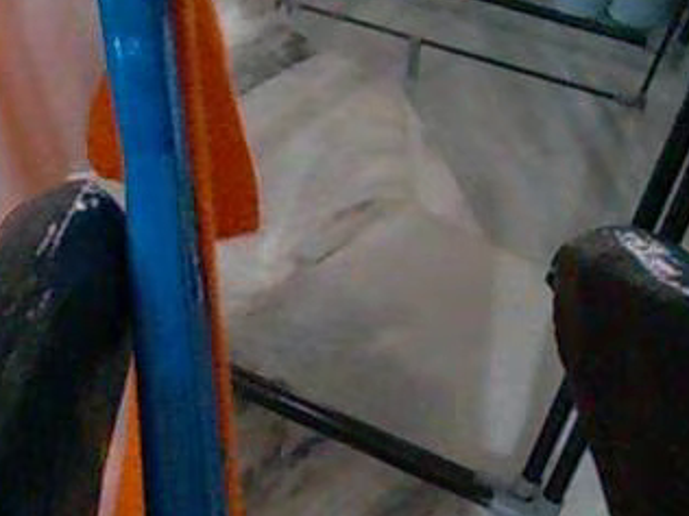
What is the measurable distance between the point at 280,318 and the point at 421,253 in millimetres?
194

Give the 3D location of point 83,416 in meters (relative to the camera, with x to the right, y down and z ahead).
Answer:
(-0.023, 0.014, 0.077)

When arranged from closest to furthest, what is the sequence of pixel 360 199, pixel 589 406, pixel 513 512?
pixel 589 406
pixel 513 512
pixel 360 199

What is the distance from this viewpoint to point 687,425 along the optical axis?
76 mm

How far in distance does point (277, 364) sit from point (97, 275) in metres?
0.89

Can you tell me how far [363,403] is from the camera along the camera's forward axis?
37.03 inches

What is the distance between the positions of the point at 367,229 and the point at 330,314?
13.5 centimetres

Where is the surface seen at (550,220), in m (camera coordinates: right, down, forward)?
(0.253, -0.047, 1.111)

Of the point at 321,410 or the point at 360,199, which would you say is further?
the point at 360,199

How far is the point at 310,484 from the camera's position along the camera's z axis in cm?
88.5

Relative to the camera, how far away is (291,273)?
103.9cm

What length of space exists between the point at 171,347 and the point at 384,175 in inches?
42.03

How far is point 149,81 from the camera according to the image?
0.09m

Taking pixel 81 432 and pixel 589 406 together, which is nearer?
pixel 81 432

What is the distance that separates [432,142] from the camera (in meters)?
1.19

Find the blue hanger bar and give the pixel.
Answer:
(158, 271)

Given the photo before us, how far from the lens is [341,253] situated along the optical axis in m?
1.06

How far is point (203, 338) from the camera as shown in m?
0.09
